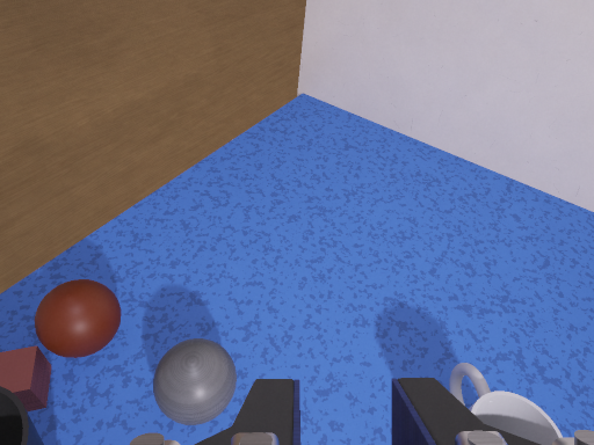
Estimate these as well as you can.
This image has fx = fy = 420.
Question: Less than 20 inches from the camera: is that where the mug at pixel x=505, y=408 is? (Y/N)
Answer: Y

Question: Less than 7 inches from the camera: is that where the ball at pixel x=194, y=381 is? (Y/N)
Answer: N

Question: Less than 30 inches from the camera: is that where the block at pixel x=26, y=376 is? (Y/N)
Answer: Y

